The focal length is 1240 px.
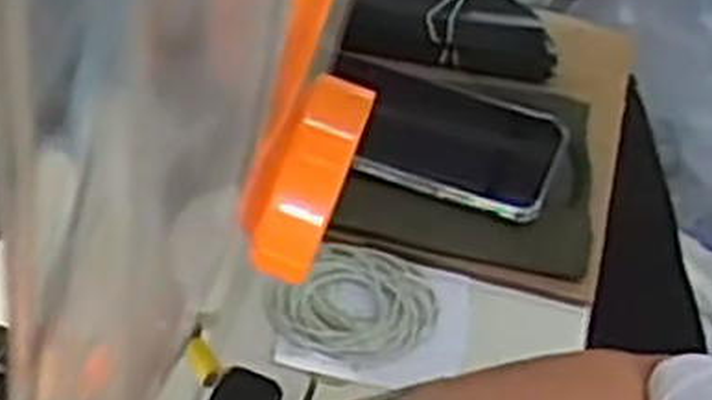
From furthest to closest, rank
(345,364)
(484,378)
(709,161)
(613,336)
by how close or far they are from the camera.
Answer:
(709,161) → (613,336) → (345,364) → (484,378)

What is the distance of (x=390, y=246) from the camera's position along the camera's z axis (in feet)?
1.98

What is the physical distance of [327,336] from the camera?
55.6 cm

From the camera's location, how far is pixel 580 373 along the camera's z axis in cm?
43.7

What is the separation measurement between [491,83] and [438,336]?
0.626ft

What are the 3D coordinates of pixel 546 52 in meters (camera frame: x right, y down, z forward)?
(0.107, -0.083, 0.711)

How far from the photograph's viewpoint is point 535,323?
588 millimetres

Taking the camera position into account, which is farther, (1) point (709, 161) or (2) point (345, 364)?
(1) point (709, 161)

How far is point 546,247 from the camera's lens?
1.994 ft

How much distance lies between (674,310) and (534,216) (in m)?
0.19

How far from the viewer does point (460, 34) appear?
0.71 meters

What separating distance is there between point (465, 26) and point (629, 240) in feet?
0.60

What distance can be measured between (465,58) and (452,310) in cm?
18.7

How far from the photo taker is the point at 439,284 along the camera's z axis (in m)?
0.59

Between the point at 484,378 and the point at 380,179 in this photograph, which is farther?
the point at 380,179

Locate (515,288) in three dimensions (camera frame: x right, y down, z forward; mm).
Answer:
(76, 42, 598)

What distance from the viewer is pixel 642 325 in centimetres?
76.3

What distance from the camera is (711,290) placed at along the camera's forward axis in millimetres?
900

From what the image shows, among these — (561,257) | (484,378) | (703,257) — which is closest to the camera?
(484,378)

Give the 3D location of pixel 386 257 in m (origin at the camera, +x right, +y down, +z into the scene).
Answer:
(0.015, 0.028, 0.600)

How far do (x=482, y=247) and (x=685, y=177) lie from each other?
52.9 centimetres

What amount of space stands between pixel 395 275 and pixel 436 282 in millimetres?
20
